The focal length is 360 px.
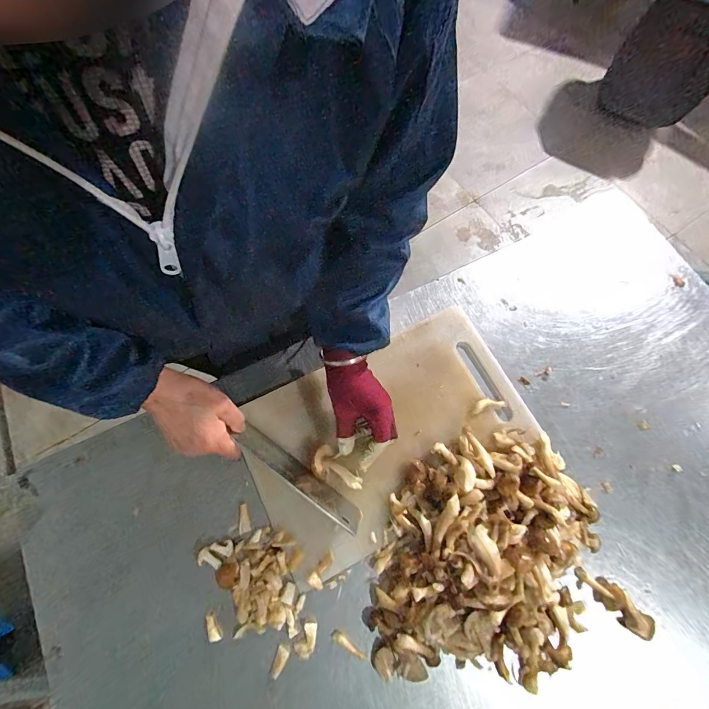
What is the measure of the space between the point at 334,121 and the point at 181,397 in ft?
0.951

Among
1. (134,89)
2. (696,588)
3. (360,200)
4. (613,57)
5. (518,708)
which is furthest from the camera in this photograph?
(613,57)

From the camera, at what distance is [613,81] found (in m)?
1.793

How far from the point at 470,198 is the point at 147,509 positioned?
1.563 meters

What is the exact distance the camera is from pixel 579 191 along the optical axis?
155.1cm

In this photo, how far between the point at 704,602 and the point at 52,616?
798 mm

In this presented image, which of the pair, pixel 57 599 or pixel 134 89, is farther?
pixel 57 599

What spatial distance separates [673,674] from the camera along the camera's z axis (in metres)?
0.432

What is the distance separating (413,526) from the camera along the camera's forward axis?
0.459m

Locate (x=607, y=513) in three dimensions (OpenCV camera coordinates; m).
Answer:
(0.347, 0.217, 0.495)

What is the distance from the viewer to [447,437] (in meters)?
0.508

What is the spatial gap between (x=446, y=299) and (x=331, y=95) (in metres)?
0.375

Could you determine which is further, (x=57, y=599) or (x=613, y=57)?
(x=613, y=57)

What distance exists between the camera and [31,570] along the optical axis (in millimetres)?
436

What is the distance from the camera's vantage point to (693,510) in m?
0.496

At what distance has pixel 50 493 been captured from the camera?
475 millimetres

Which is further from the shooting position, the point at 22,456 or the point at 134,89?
the point at 22,456

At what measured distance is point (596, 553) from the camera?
18.32 inches

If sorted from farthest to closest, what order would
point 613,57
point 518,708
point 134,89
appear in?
point 613,57, point 518,708, point 134,89

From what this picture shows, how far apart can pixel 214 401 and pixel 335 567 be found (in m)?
0.257

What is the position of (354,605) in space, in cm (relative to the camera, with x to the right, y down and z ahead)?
(0.0, 30.9, 44.4)

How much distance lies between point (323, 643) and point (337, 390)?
29.6 cm

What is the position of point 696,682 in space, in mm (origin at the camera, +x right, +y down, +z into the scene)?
(406, 390, 429)
